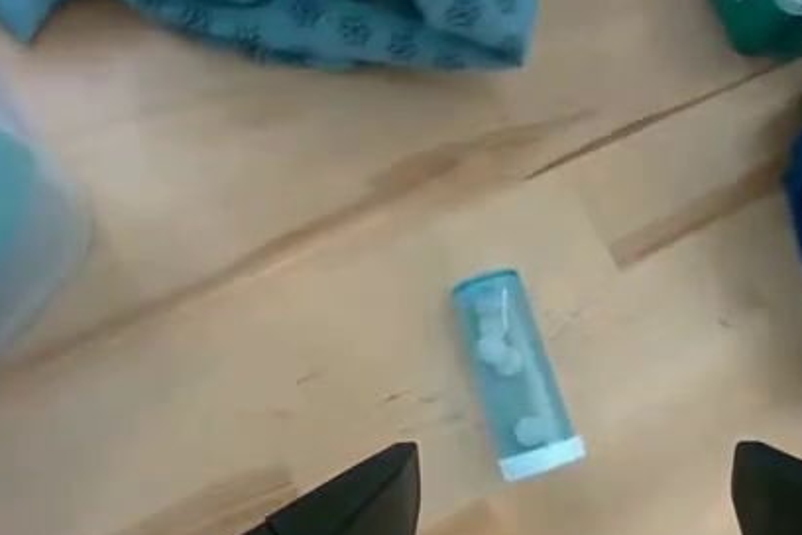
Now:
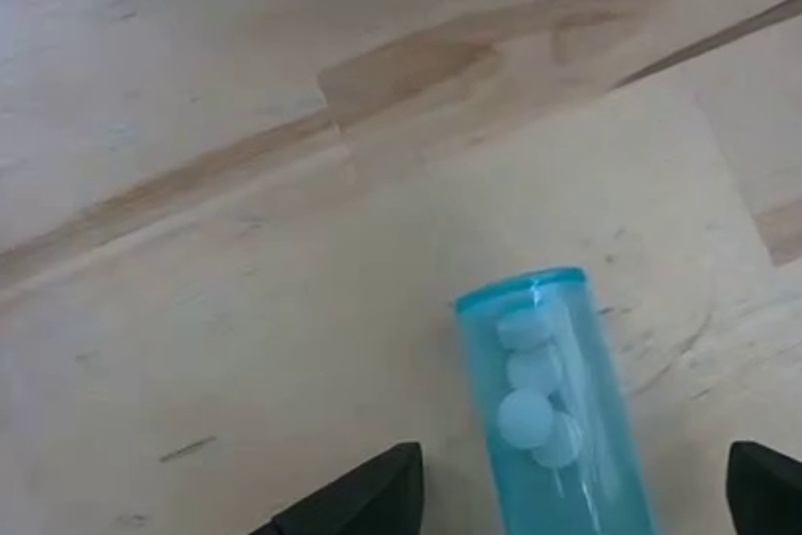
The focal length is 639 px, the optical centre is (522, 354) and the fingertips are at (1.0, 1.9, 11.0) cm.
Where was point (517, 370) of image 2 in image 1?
[485, 325]
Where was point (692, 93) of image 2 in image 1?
[570, 180]
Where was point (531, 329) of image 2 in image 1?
[492, 302]
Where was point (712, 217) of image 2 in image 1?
[584, 245]
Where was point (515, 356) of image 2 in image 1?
[484, 317]
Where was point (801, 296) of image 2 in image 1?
[635, 286]
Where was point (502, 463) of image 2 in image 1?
[479, 377]
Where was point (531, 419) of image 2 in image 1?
[493, 350]
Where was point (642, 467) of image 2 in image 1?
[555, 375]
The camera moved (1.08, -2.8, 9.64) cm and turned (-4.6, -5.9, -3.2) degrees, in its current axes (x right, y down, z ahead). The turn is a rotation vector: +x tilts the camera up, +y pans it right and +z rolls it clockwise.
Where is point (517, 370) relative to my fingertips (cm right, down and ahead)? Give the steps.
Same point in image 1: (485, 325)
Lens distortion: small
With the camera's turn undone = (485, 325) rotated by (4.6, 5.9, 3.2) degrees = (554, 273)
Shift in y = 273 − 370 = -97 px
Pixels from centre = 273 − 354 = -81 px
Depth = (focal length × move down − pixels from centre × move ahead) / shift = (639 × (-2.8) − (-81) × 9.64) / (-97) = (-1789.2 − (-780.84)) / (-97) = -1008.36 / (-97) = 10.4 cm
Right of the camera = (x − centre x) × depth / focal length = (517 − 522) × 10.4 / 639 = -0.1 cm
Down from the camera = (y − centre y) × depth / focal length = (370 − 354) × 10.4 / 639 = 0.3 cm
Offset = (right, down, depth) − fingertips = (-0.1, 0.3, 10.4) − (1.0, 1.9, 11.0) = (-1.1, -1.6, -0.6) cm
Between the fingers? maybe
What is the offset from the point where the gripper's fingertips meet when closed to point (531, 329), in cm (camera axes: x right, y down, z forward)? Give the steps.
Same point in image 1: (492, 302)
Lens distortion: small
With the camera's turn undone = (492, 302) rotated by (4.6, 5.9, 3.2) degrees = (562, 250)
Shift in y = 250 − 329 = -79 px
Pixels from centre = 250 − 354 = -104 px
Depth = (focal length × move down − pixels from centre × move ahead) / shift = (639 × (-2.8) − (-104) × 9.64) / (-79) = (-1789.2 − (-1002.56)) / (-79) = -786.64 / (-79) = 10.0 cm
Right of the camera = (x − centre x) × depth / focal length = (531 − 522) × 10.0 / 639 = 0.1 cm
Down from the camera = (y − centre y) × depth / focal length = (329 − 354) × 10.0 / 639 = -0.4 cm
Offset = (right, down, depth) − fingertips = (0.1, -0.4, 10.0) − (1.0, 1.9, 11.0) = (-0.9, -2.3, -1.0) cm
Between the fingers? no
